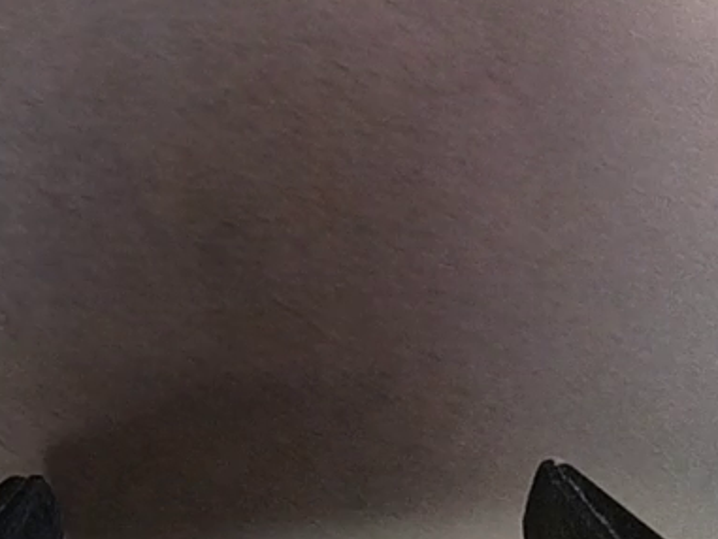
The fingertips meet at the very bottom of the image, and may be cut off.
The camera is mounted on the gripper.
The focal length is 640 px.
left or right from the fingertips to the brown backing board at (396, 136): Right.
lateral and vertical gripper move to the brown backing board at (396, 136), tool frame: 1.8 centimetres to the right / 5.0 centimetres up.
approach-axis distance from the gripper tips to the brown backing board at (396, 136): 3.7 centimetres.
